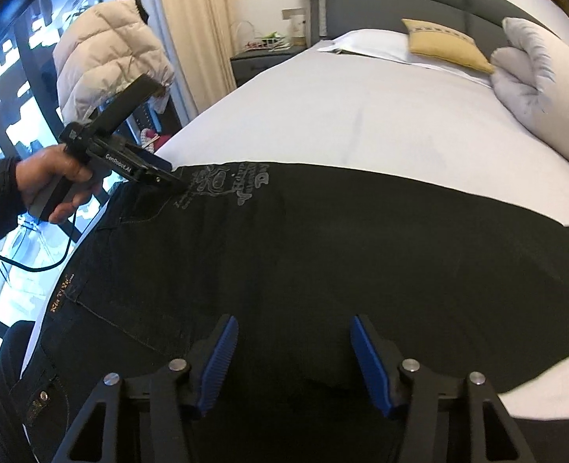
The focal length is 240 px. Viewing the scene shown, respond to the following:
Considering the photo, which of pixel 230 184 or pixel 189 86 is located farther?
pixel 189 86

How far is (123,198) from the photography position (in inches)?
11.38

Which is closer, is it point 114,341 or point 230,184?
point 114,341

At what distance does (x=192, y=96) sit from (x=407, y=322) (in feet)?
6.269

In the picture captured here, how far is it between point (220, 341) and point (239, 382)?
0.242 ft

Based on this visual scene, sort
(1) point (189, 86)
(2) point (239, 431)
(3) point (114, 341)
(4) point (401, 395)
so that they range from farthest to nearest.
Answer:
(1) point (189, 86), (3) point (114, 341), (2) point (239, 431), (4) point (401, 395)

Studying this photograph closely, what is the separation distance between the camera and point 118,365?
0.150 meters

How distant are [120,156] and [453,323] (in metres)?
0.376

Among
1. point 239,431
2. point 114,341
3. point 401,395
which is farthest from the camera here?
point 114,341

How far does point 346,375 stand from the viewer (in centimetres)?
13.1

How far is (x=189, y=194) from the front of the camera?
10.72 inches

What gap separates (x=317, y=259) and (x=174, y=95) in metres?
1.834

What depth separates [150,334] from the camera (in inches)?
6.53

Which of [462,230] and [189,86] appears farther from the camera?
[189,86]

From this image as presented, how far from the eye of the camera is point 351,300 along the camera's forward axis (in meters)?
0.166

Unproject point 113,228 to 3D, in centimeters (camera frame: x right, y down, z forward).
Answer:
(-21.6, -0.8, 25.1)

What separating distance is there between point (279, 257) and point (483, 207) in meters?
0.233

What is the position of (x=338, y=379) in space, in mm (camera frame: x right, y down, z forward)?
(34, 94, 131)

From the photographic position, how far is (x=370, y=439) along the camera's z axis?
102mm

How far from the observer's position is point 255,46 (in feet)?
5.329

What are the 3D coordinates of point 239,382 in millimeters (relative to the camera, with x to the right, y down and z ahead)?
(-31, 101, 138)

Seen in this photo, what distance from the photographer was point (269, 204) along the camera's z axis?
0.802ft

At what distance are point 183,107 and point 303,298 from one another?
6.281 ft
